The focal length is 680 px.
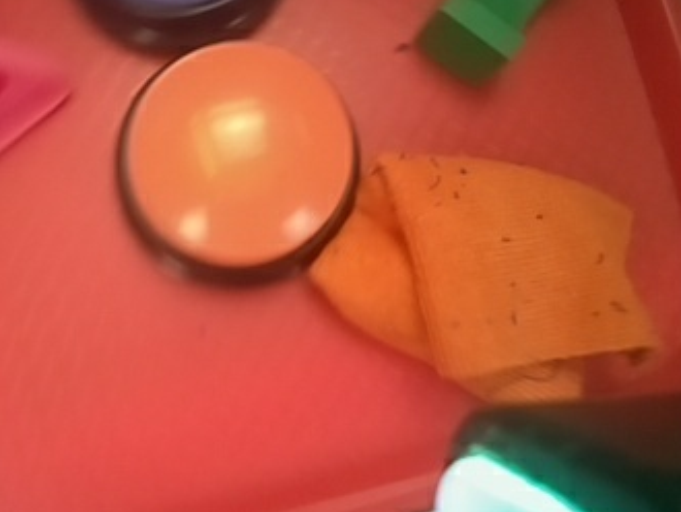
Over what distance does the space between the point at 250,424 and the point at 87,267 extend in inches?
3.42

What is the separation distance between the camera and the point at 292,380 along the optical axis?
261mm

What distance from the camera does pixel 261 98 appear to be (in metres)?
0.229

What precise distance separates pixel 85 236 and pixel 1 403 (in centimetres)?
7.2

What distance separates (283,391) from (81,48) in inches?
6.17

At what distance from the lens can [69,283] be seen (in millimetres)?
249

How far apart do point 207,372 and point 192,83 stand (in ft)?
0.351

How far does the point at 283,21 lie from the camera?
27.0 cm

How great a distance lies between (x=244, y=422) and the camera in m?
0.256

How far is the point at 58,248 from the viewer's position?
0.249 meters

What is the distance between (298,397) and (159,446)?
56mm

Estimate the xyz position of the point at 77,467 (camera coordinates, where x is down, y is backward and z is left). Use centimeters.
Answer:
(8.1, -24.4, 9.8)

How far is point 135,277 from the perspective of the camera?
0.254m

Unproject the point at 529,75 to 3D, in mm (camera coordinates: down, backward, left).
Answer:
(-71, -287, -75)

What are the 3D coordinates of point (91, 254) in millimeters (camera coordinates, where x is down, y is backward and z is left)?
(-1, -252, 94)

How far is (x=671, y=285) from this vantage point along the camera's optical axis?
290 mm

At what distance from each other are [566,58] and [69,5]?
20.0 cm

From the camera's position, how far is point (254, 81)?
229 mm
